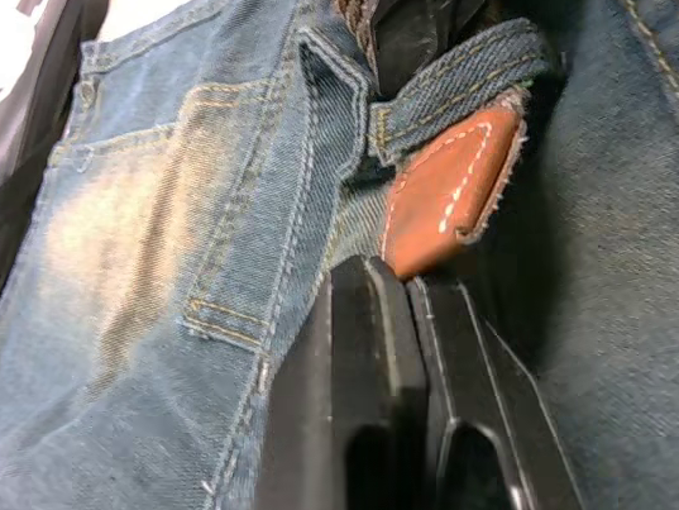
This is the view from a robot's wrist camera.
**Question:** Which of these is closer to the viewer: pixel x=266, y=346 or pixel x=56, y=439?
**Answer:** pixel x=266, y=346

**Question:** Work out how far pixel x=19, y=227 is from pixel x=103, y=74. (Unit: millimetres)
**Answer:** 107

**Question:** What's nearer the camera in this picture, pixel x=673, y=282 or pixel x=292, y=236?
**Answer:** pixel x=673, y=282

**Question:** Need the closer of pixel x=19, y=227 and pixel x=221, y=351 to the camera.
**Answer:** pixel x=221, y=351

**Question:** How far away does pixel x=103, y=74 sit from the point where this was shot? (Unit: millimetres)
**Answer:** 315

